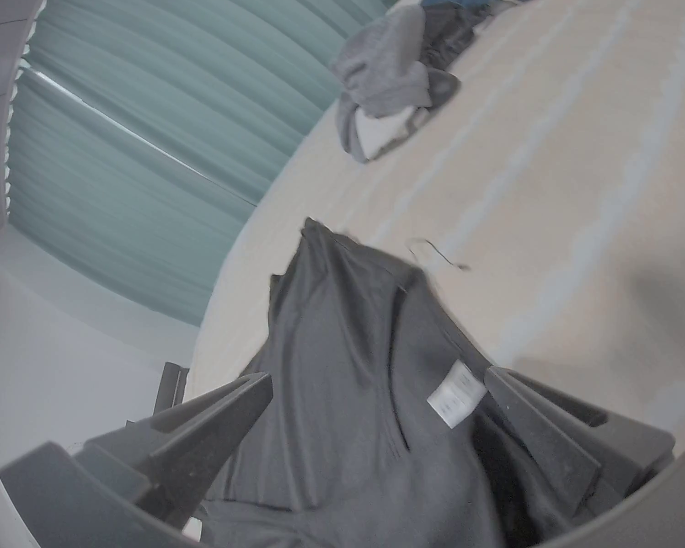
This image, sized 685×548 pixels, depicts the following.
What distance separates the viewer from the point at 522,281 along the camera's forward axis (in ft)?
0.352

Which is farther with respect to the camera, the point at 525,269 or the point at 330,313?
the point at 330,313

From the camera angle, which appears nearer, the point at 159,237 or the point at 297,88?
the point at 297,88

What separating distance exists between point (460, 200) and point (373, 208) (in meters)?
0.114

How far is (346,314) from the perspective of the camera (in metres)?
0.200

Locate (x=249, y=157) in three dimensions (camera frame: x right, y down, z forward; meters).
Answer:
(-0.628, -0.750, 1.414)

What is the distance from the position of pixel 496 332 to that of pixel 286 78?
1618 mm

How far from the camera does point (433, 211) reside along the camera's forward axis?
0.597 ft

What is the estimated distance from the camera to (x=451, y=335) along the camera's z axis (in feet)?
0.423

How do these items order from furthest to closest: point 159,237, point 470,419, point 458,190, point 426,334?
point 159,237, point 458,190, point 426,334, point 470,419

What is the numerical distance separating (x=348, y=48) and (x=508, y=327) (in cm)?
40.4

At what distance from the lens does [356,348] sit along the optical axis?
179 millimetres

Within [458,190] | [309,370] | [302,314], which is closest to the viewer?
[458,190]

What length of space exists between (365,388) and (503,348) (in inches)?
3.94

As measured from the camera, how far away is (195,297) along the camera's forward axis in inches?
85.01

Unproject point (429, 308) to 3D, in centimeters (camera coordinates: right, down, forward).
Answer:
(5.6, 2.3, 14.7)

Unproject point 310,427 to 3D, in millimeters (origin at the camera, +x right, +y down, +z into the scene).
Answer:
(-31, 138, 195)

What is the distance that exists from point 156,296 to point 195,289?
0.456 metres

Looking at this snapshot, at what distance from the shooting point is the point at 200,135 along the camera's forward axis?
1.261 metres

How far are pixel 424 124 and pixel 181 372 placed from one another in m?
2.565

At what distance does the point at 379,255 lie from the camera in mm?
203

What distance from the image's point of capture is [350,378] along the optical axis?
0.181 m

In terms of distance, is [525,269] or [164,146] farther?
[164,146]
